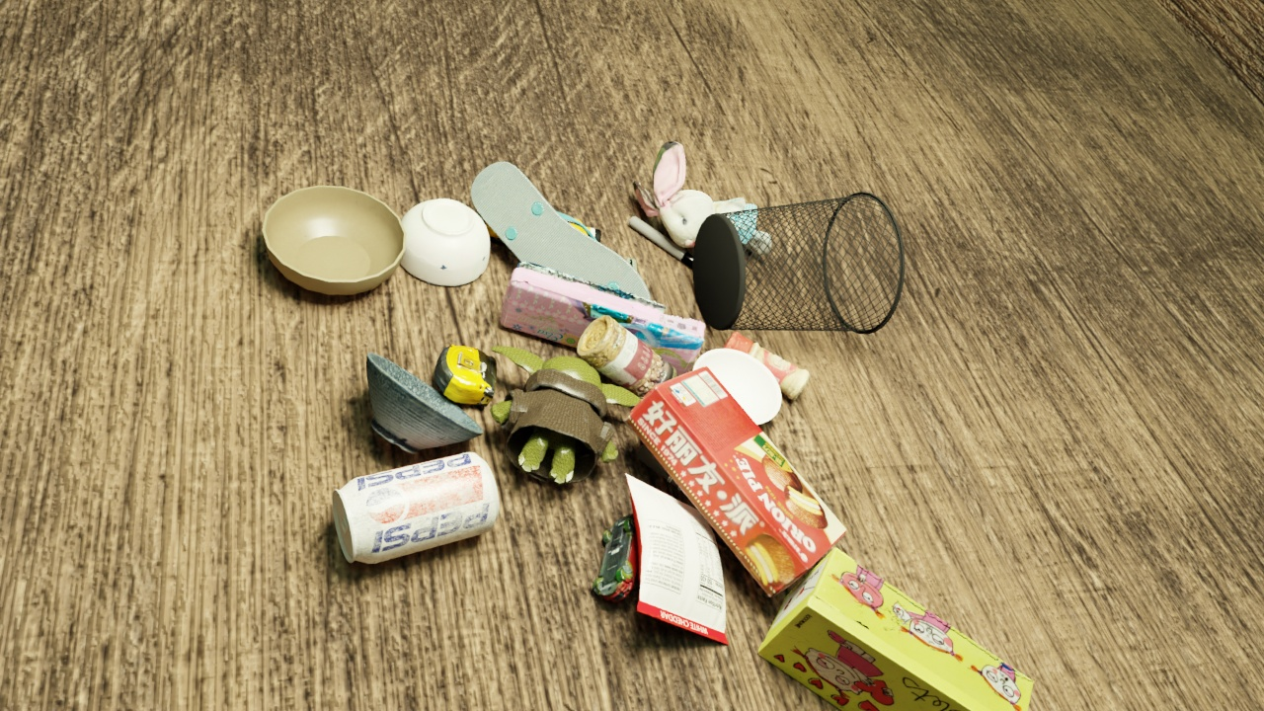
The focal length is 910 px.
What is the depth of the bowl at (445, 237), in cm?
107.5
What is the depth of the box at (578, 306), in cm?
104.9
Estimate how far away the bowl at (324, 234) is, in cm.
101.9
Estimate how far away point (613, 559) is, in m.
0.866
